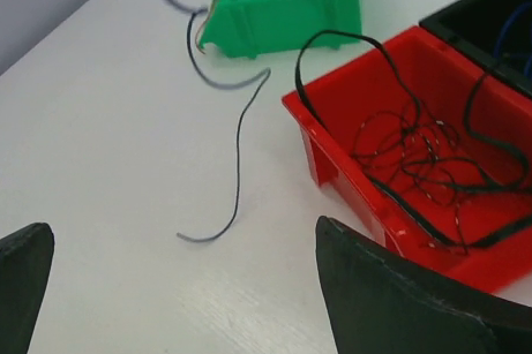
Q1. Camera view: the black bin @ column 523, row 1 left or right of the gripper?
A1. From what I can see, right.

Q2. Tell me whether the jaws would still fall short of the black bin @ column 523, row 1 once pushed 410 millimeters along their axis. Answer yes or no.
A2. No.

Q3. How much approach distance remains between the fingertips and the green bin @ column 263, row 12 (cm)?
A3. 33 centimeters more.

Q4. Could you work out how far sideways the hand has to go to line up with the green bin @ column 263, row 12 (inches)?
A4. 3 inches right, roughly.

